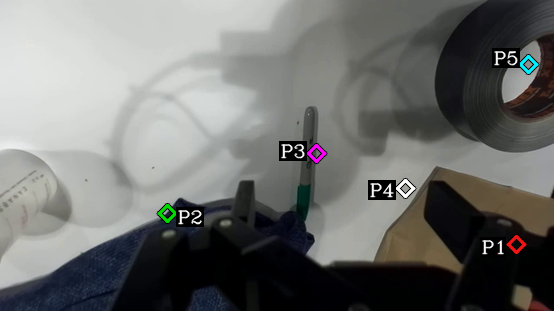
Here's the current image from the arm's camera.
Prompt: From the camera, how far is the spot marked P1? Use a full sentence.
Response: The spot marked P1 is at a depth of 3.8 inches.

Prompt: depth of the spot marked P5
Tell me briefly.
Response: The depth of the spot marked P5 is 12.5 inches.

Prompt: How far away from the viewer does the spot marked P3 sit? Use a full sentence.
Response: The spot marked P3 appears at a camera distance of 13.6 inches.

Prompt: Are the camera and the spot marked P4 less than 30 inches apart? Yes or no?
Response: Yes

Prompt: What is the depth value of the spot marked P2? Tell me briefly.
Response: The depth of the spot marked P2 is 13.9 inches.

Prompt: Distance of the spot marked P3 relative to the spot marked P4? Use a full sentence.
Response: The real-world distance between the spot marked P4 and the spot marked P3 is approximately 4.8 inches.

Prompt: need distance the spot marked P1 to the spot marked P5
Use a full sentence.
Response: The real-world distance between the spot marked P1 and the spot marked P5 is approximately 12.0 inches.

